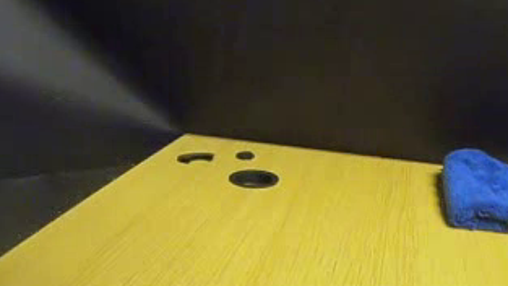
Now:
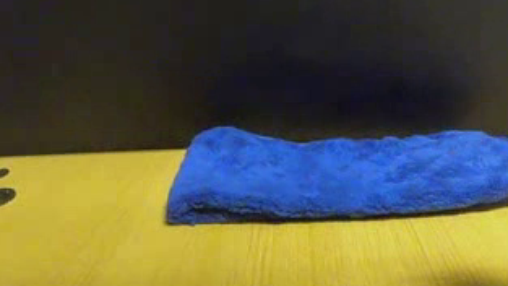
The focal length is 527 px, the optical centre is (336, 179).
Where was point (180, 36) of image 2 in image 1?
[461, 64]
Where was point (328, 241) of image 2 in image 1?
out of view
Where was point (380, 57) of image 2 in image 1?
out of view
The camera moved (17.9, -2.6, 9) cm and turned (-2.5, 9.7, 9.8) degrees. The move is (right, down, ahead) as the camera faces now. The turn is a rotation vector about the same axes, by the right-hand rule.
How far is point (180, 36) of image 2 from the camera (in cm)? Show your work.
Match in image 1: (461, 64)
Lens distortion: too large to triangulate
Depth by eye ≈ 51.8 cm
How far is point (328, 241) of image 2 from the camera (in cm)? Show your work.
Match in image 1: out of view, so can't triangulate
Depth by eye ≈ 41.4 cm
